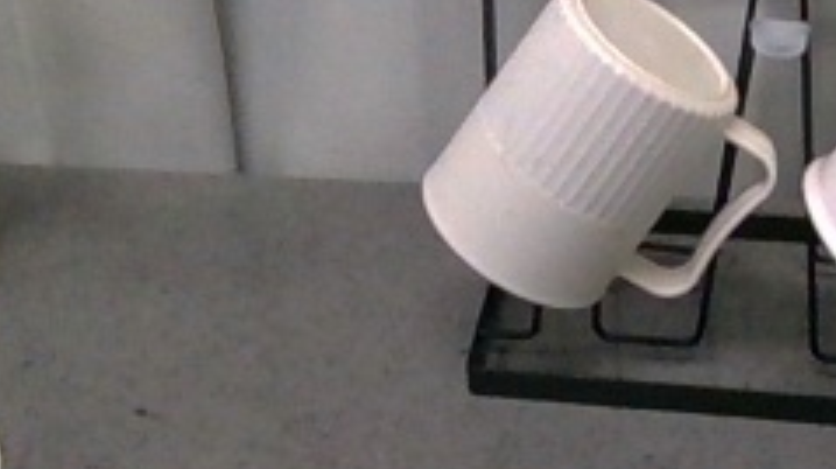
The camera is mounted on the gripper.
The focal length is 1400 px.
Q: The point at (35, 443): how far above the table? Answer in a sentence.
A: Its height is 0.0cm.
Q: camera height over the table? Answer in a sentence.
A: The camera is at 35.1cm.
